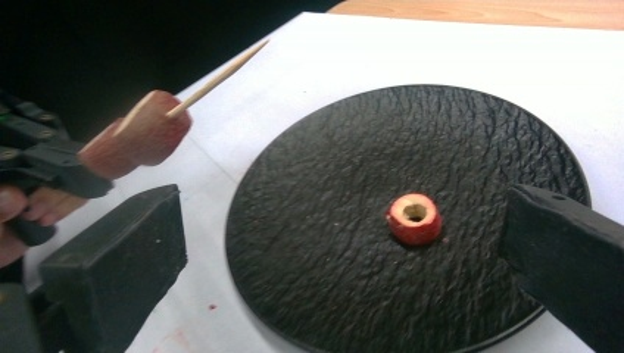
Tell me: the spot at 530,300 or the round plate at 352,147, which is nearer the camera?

the spot at 530,300

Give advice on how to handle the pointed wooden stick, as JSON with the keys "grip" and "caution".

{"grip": "hold it gently away from the sharp tip", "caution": "keep the point away from people and avoid bending it, as it may snap"}

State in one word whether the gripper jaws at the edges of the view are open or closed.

Open

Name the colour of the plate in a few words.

Black

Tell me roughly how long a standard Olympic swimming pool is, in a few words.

About 50 metres

